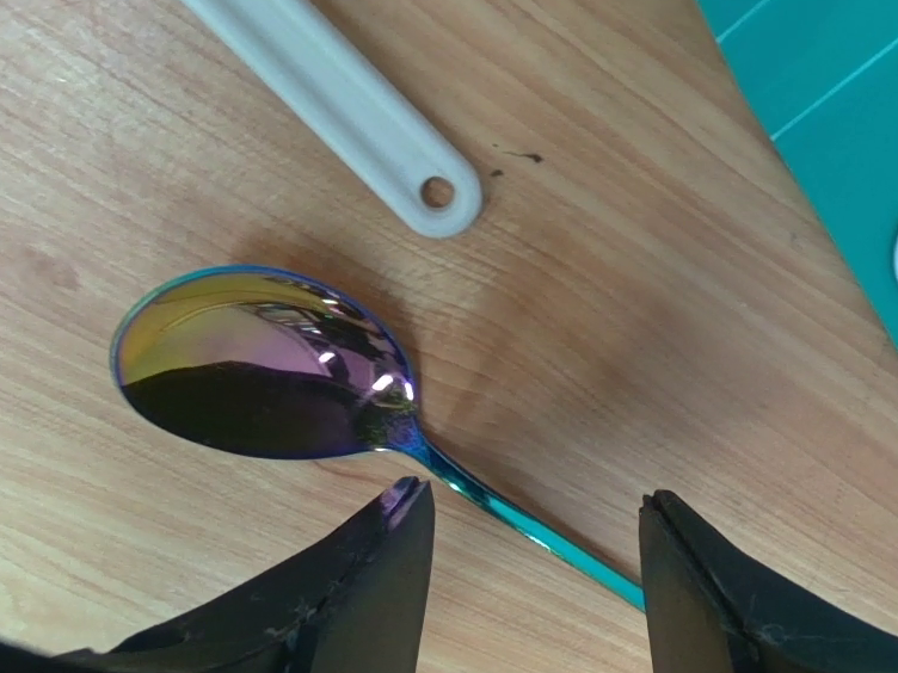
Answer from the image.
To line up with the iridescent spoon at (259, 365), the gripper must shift left.
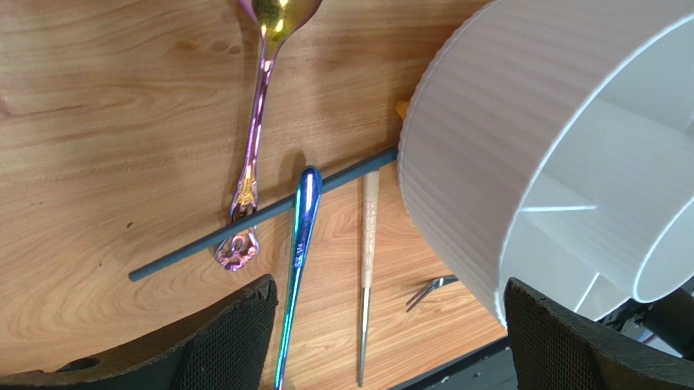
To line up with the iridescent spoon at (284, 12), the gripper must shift left.
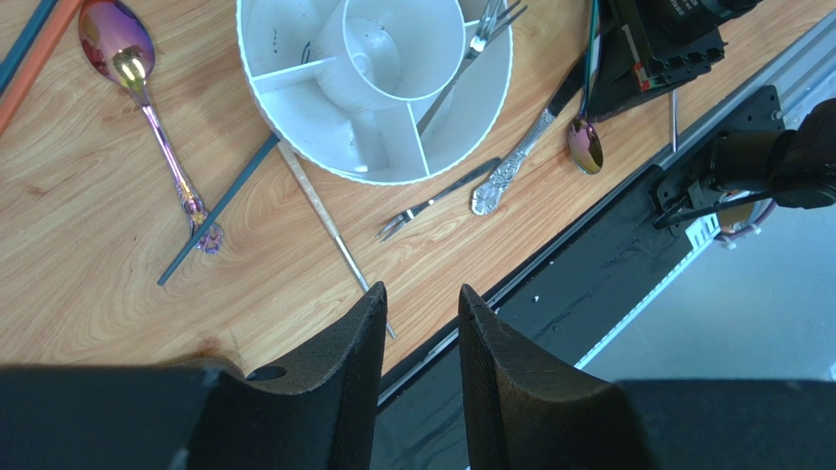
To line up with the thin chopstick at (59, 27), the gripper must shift left.
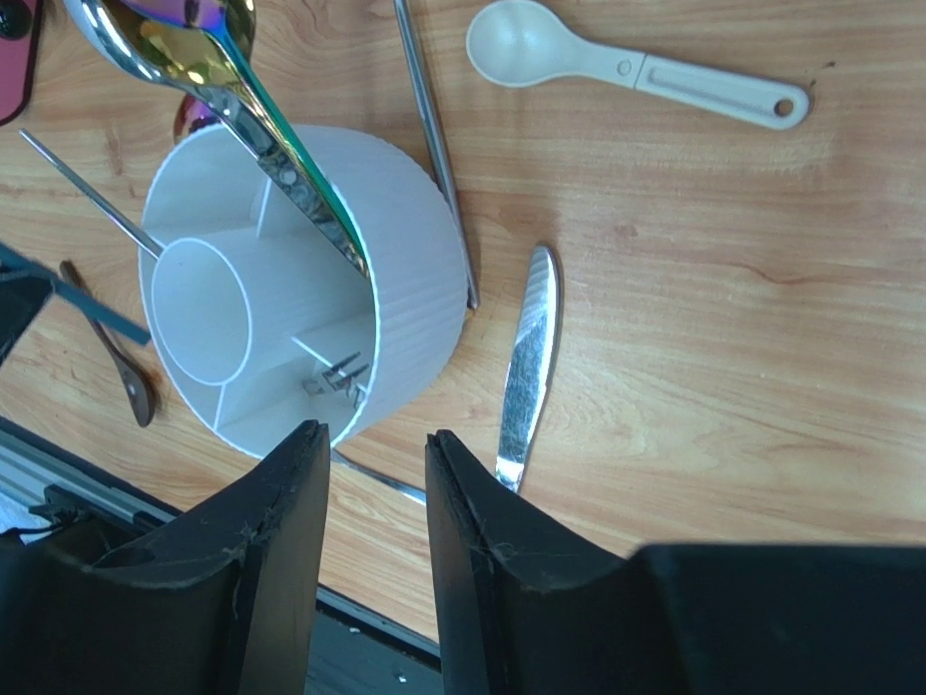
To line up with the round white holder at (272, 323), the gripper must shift left.
